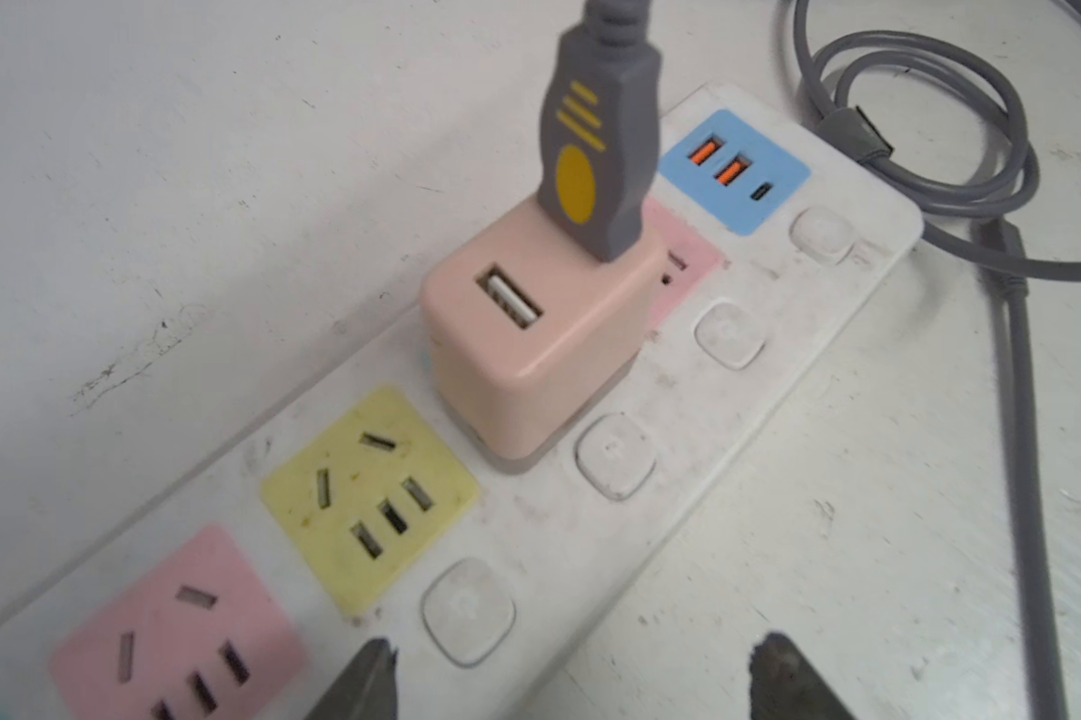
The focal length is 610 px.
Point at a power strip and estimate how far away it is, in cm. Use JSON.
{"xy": [734, 329], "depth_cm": 14.7}
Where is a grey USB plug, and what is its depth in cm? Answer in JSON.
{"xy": [598, 149], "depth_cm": 9.0}
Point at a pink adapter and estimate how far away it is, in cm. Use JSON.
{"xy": [540, 338], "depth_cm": 9.9}
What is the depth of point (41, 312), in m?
0.184
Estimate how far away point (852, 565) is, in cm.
15.7
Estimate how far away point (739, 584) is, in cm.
15.3
